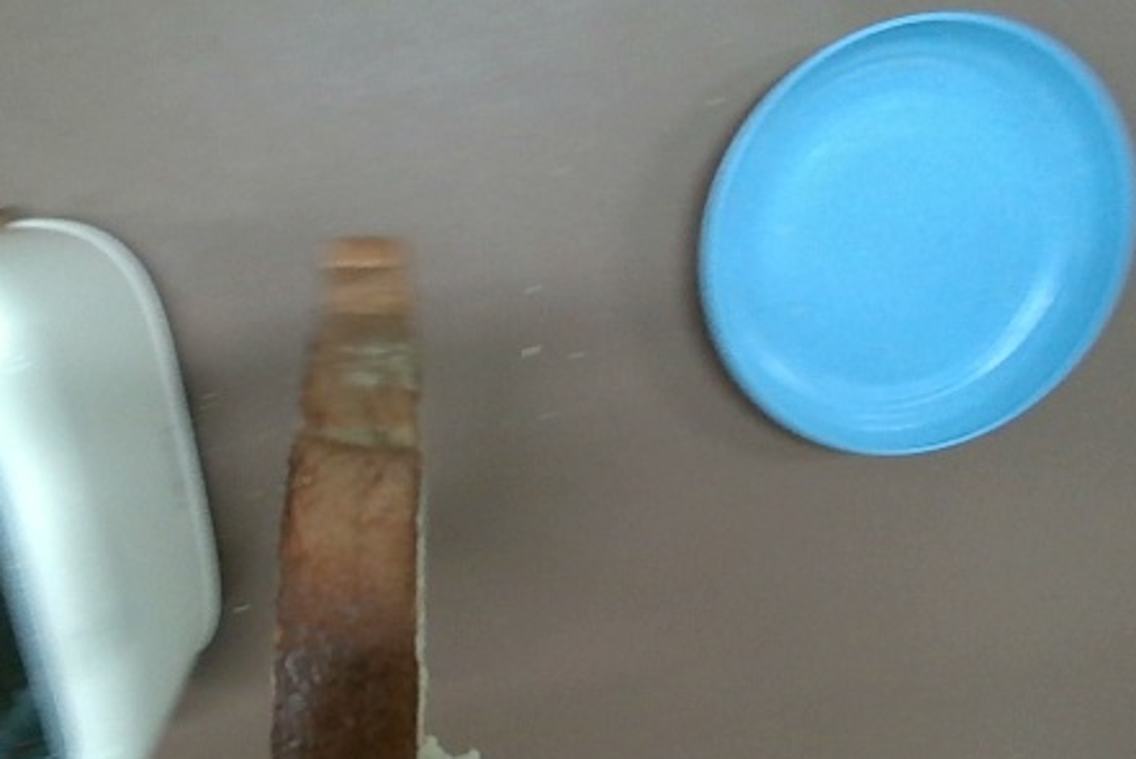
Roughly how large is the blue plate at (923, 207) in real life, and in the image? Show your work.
Actual span ~ 20.1 cm
Edges: (753, 398), (1083, 67)
Span in the image = sqrt((1083 - 753)**2 + (398 - 67)**2) = 467 px
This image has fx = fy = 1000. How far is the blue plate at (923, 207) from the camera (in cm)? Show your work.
Distance from the camera = focal length * actual span / span in the image = 1000 * 20.1 / 467 = 43.0 cm
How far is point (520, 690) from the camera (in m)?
0.537
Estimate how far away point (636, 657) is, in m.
0.533
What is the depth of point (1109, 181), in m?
0.451
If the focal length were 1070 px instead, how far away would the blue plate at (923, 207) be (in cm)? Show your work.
Distance from the camera = focal length * actual span / span in the image = 1070 * 20.1 / 467 = 46.1 cm
